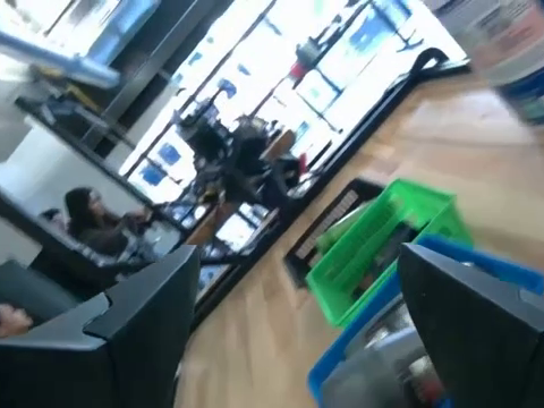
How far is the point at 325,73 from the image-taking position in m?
3.169

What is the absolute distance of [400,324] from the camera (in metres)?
0.235

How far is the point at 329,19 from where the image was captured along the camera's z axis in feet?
10.329

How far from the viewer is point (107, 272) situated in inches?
27.79

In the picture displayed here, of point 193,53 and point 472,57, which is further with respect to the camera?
point 193,53

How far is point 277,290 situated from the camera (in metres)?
0.600

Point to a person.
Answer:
[92, 221]

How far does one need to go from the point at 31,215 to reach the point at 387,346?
66.0 centimetres

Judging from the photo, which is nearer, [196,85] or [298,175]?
[298,175]

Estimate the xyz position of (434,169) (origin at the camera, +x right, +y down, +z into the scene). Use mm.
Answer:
(207, -44, 467)

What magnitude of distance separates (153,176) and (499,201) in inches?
127.91

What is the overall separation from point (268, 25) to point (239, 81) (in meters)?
0.522

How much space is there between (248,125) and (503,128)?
0.385 metres

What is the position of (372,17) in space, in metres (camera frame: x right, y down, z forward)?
(0.840, -1.562, 3.075)

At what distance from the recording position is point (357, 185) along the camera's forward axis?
0.505m

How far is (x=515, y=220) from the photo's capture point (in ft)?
1.030

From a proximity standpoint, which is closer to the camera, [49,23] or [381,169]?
[381,169]

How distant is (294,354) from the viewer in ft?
1.437
